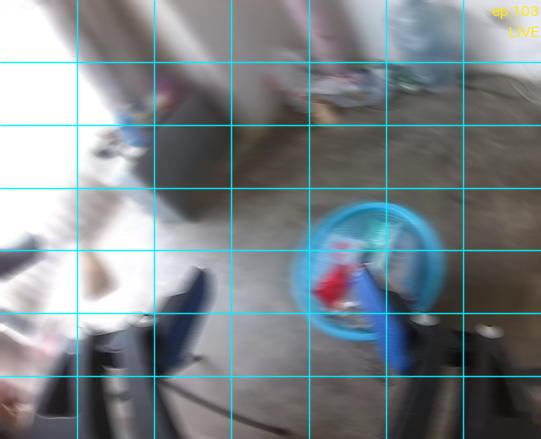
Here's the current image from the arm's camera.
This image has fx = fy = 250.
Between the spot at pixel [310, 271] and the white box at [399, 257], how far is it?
16.8 cm.
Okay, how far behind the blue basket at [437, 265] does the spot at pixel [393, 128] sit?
48.2 cm.
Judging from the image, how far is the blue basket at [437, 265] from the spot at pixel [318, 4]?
121.7 cm.
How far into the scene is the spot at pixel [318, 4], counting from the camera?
83.7 cm.
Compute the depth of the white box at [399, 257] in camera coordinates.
33.3 cm.
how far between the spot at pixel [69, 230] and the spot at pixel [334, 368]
247.0 cm.
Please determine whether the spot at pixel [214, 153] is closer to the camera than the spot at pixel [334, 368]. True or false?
False.
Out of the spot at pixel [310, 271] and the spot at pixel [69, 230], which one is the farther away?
The spot at pixel [69, 230].
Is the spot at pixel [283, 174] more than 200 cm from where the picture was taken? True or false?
False.
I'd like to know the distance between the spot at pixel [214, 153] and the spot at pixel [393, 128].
85.5 cm.
